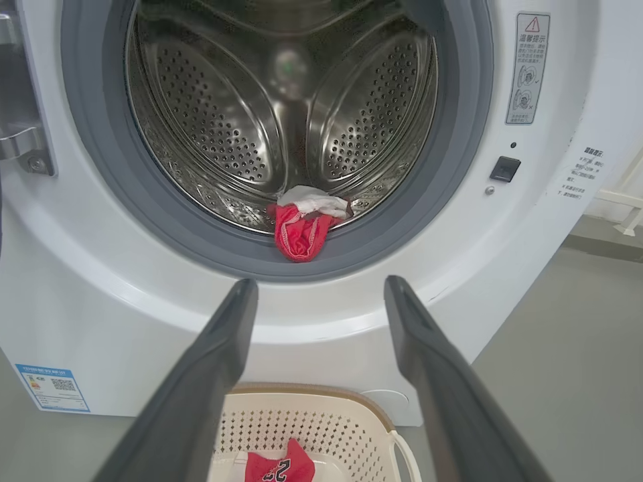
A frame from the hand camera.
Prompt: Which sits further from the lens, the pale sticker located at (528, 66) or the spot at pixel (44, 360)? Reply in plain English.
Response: The spot at pixel (44, 360) is further away.

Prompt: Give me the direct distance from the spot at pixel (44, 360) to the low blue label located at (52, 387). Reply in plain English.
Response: Just about 6.6 centimeters.

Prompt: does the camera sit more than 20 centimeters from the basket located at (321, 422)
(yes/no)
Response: yes

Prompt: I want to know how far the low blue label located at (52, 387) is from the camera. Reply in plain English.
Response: Approximately 42.3 centimeters.

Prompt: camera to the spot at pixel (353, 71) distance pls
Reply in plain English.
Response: Its depth is about 57.6 centimeters.

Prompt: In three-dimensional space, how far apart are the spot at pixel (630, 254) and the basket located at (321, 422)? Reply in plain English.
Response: Around 171.0 centimeters, point to point.

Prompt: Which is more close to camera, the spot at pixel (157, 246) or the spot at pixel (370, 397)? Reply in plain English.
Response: The spot at pixel (157, 246) is in front.

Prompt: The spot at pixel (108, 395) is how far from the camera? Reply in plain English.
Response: 43.7 centimeters, roughly.

